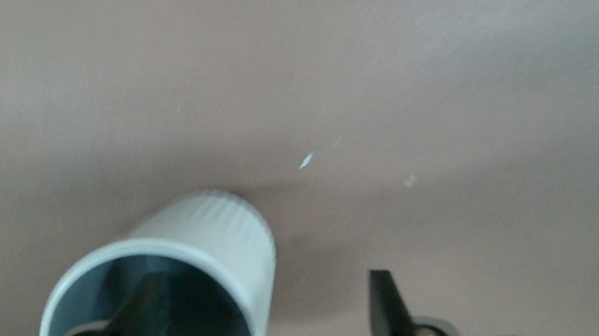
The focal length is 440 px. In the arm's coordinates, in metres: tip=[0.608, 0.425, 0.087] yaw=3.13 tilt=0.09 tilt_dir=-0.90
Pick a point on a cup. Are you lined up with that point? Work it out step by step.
Cup: at (215, 250)
Spot straight below the gripper: (286, 222)
Gap right in the picture ~ -0.020 m
Gap up in the picture ~ 0.013 m, after correcting for the viewing angle (in raw pixels, the point is below the landing spot)
Picture right, in the arm's axes = (cos(yaw), sin(yaw)) = (cos(3.13), sin(3.13)) = (-1.000, 0.012)
Picture up, in the arm's axes = (-sin(yaw), cos(yaw)) = (-0.012, -1.000)
Move = gap right * picture right + gap up * picture up = -0.020 * (-1.000, 0.012) + 0.013 * (-0.012, -1.000) = (0.020, -0.013) m
New position = tip + move = (0.608, 0.425) + (0.020, -0.013) = (0.628, 0.412) m
Distance to move = sqrt(0.020**2 + (-0.013)**2) = 0.024 m
Lined up (within 0.02 m)? 0.024 >= 0.02, so no
